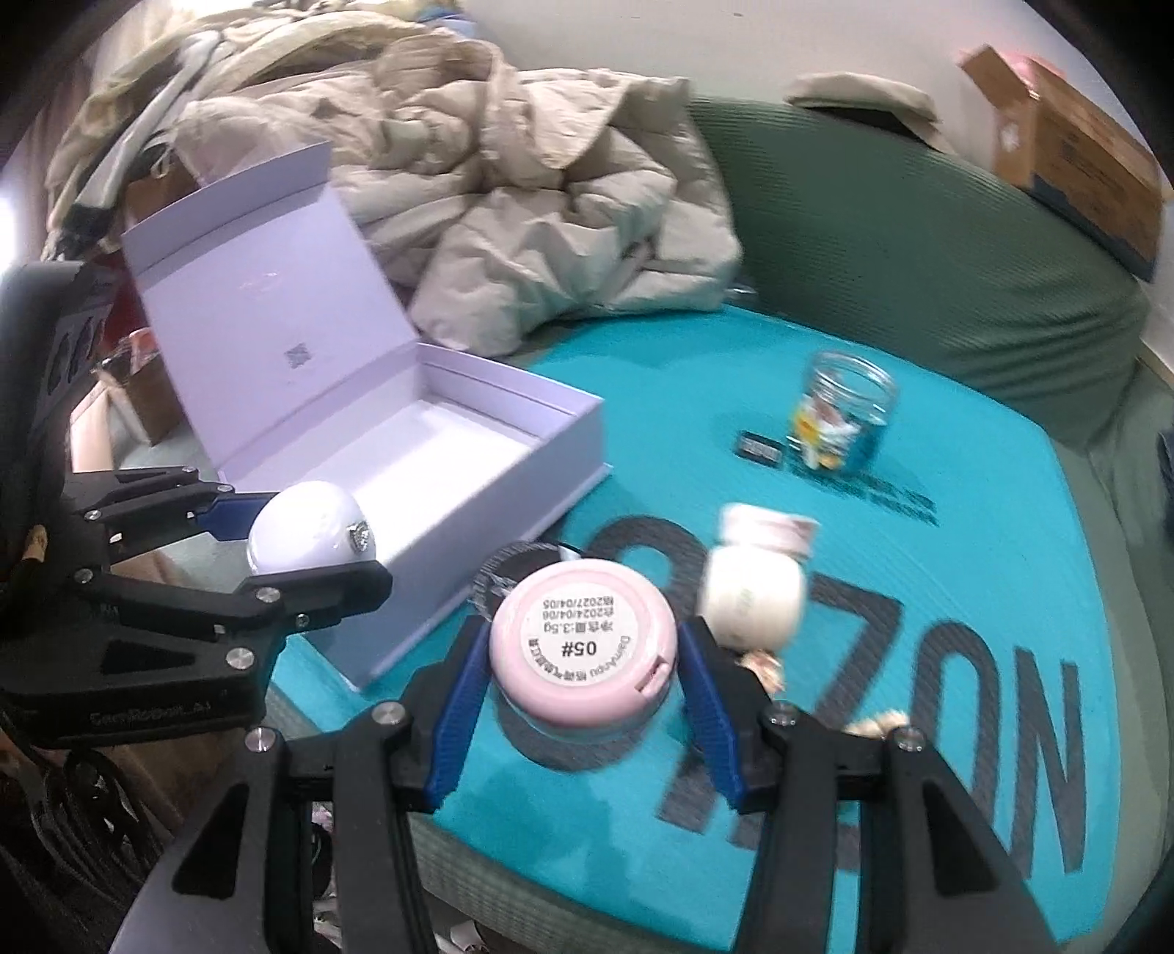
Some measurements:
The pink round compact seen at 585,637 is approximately 4cm in width.
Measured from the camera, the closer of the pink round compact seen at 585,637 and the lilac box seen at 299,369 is the pink round compact.
